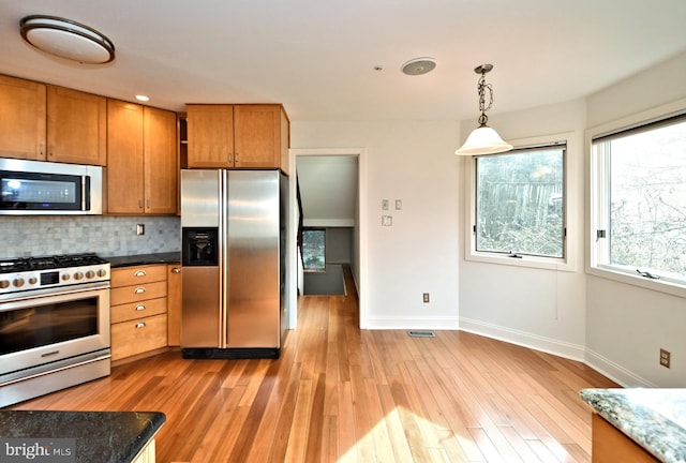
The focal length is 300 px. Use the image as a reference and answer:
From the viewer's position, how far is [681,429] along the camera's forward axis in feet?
2.23

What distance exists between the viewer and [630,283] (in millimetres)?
2389

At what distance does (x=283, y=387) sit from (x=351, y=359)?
72 cm

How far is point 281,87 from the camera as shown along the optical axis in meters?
2.64

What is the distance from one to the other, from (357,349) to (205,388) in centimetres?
142

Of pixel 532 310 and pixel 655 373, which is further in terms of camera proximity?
pixel 532 310

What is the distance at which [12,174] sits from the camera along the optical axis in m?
2.35

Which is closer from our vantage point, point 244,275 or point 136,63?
point 136,63

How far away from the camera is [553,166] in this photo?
3051 mm

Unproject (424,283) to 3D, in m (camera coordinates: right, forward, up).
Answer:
(0.99, 3.65, -0.63)

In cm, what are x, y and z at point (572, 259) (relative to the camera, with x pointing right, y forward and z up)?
(221, 289, -27)

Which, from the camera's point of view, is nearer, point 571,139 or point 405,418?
point 405,418

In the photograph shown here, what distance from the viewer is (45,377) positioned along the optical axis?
2277mm

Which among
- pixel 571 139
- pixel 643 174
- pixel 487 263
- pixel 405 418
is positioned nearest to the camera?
pixel 405 418

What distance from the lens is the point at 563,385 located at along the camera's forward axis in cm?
243

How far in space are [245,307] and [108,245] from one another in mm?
1604

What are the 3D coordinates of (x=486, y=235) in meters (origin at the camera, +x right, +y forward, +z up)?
(1.66, 3.49, -0.04)

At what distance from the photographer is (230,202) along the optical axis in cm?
284

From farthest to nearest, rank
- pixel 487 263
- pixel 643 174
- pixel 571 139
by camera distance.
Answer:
pixel 487 263 > pixel 571 139 > pixel 643 174

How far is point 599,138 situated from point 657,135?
395 mm

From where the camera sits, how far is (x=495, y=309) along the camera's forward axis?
336 cm

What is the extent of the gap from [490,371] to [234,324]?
7.80 feet

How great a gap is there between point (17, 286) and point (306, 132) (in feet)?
9.40
